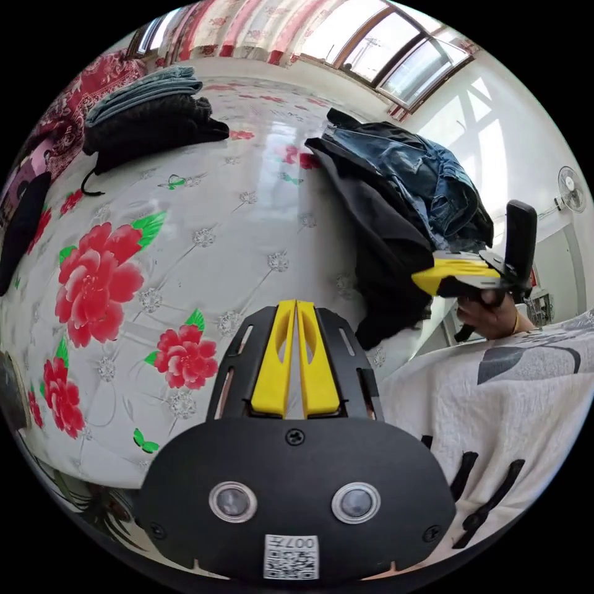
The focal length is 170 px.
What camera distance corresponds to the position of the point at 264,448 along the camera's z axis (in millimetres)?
43

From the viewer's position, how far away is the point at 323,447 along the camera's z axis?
0.043m

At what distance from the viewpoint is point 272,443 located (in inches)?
1.74

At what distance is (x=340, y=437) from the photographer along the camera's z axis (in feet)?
0.151
